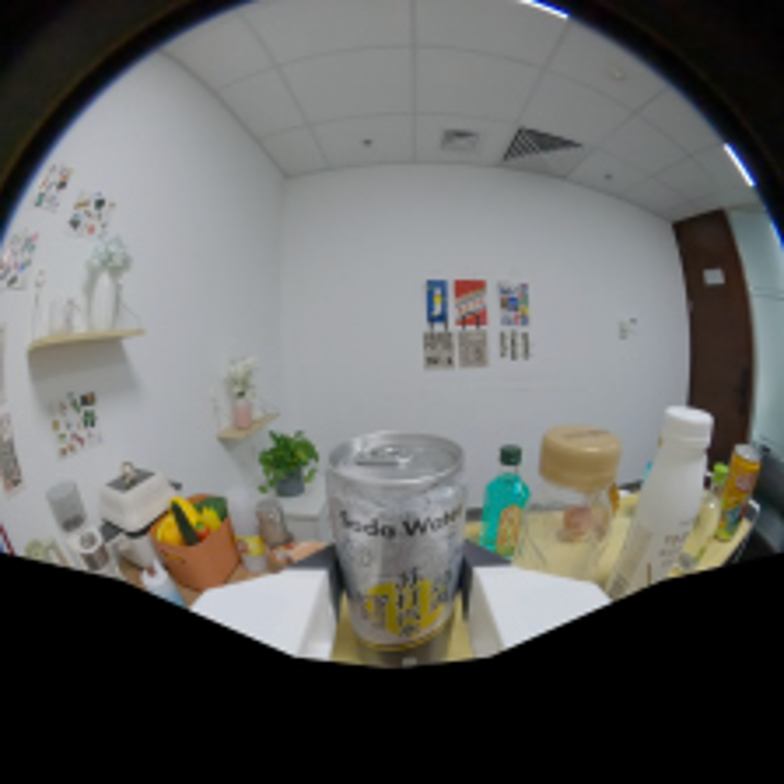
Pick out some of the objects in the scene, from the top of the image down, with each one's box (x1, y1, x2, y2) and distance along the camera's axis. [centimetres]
- pink flower vase: [234, 399, 252, 430]; 125.2 cm
- clear jar with tan lid: [514, 427, 620, 581]; 10.6 cm
- green potted plant: [259, 430, 318, 497]; 126.5 cm
- green glass bottle: [480, 444, 528, 560]; 22.1 cm
- white bottle: [228, 486, 266, 574]; 57.3 cm
- yellow banana: [172, 497, 203, 525]; 51.9 cm
- brown basket: [150, 518, 242, 592]; 47.5 cm

